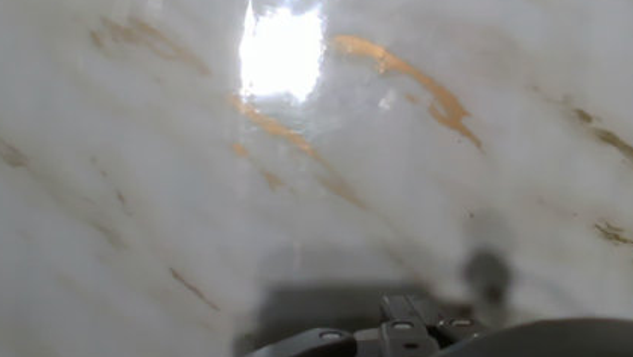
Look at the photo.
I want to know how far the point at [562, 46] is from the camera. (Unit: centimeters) 41.6
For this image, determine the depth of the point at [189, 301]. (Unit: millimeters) 412
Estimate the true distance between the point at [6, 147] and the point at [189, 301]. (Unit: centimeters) 14.4
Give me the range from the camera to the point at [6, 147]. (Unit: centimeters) 40.4
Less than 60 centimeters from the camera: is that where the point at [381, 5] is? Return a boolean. true
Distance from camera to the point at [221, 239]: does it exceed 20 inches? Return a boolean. false
